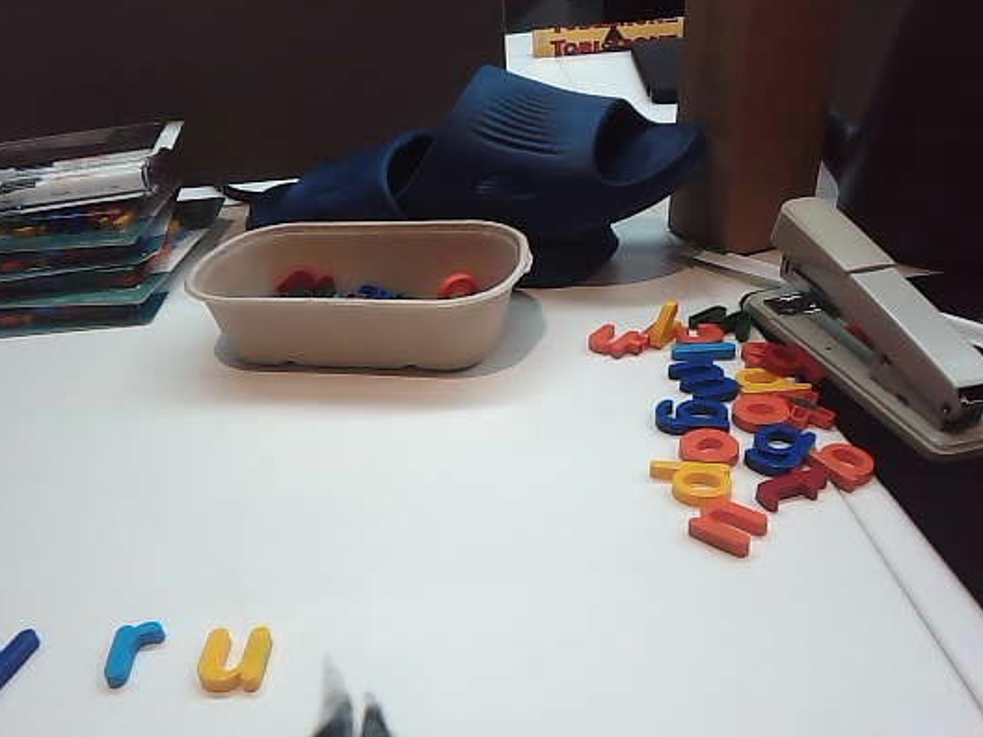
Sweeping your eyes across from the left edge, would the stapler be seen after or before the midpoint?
After
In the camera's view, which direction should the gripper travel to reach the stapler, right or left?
Right
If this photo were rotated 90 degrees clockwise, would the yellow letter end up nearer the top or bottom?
Top
